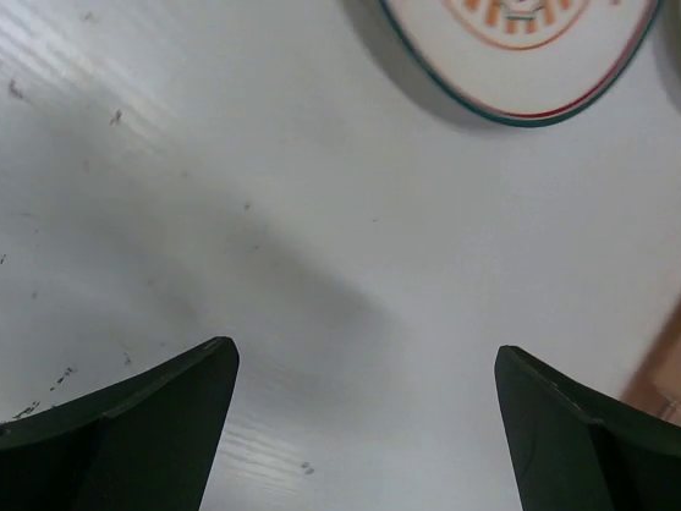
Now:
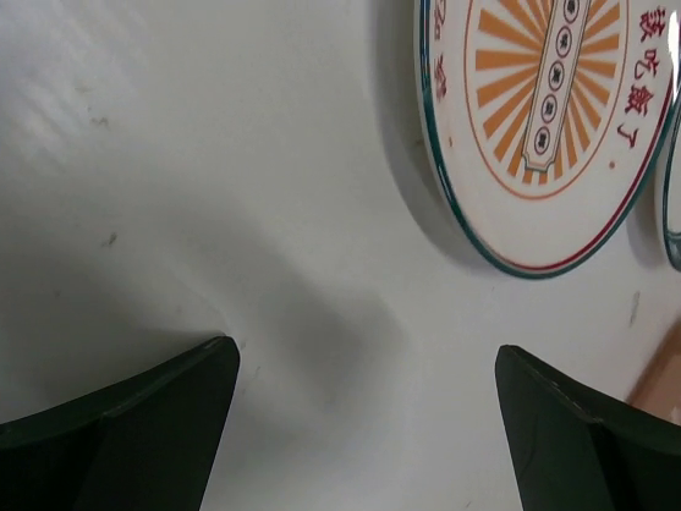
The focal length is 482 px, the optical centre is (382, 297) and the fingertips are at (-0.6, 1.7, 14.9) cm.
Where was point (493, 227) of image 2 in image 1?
[479, 82]
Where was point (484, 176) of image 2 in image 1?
[456, 31]
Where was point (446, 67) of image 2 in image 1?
out of view
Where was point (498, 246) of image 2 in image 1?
[489, 100]
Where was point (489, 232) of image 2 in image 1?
[476, 88]
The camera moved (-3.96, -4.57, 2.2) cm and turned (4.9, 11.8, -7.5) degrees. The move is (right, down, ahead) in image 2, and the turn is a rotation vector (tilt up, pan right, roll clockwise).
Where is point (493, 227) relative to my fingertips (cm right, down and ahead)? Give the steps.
Same point in image 1: (479, 82)
Lens distortion: small
With the camera's turn undone = (479, 82) rotated by (-4.9, -11.8, 7.5) degrees = (400, 141)
Shift in x = 400 − 493 = -93 px
Pixels from centre = 400 − 382 = 18 px
Depth = (focal length × move right − pixels from centre × move ahead) ÷ shift = (482 × (-3.96) − 18 × 2.2) ÷ (-93) = (-1908.72 − 39.6) ÷ (-93) = -1948.32 ÷ (-93) = 20.9 cm
Right of the camera = (x − centre x) × depth ÷ focal length = (493 − 382) × 20.9 ÷ 482 = 4.8 cm
Down from the camera = (y − centre y) × depth ÷ focal length = (227 − 297) × 20.9 ÷ 482 = -3.0 cm
From the fingertips = (right, down, depth) − fingertips = (4.8, -3.0, 20.9) − (-0.6, 1.7, 14.9) = (5.4, -4.7, 6.0) cm
Between the fingers? no
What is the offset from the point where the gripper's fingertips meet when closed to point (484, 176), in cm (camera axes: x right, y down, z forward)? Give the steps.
Same point in image 1: (456, 31)
Lens distortion: small
With the camera's turn undone = (456, 31) rotated by (-4.9, -11.8, 7.5) degrees = (385, 91)
Shift in x = 385 − 484 = -99 px
Pixels from centre = 385 − 382 = 3 px
Depth = (focal length × move right − pixels from centre × move ahead) ÷ shift = (482 × (-3.96) − 3 × 2.2) ÷ (-99) = (-1908.72 − 6.6) ÷ (-99) = -1915.32 ÷ (-99) = 19.3 cm
Right of the camera = (x − centre x) × depth ÷ focal length = (484 − 382) × 19.3 ÷ 482 = 4.1 cm
Down from the camera = (y − centre y) × depth ÷ focal length = (176 − 297) × 19.3 ÷ 482 = -4.8 cm
From the fingertips = (right, down, depth) − fingertips = (4.1, -4.8, 19.3) − (-0.6, 1.7, 14.9) = (4.7, -6.5, 4.4) cm
Between the fingers? no
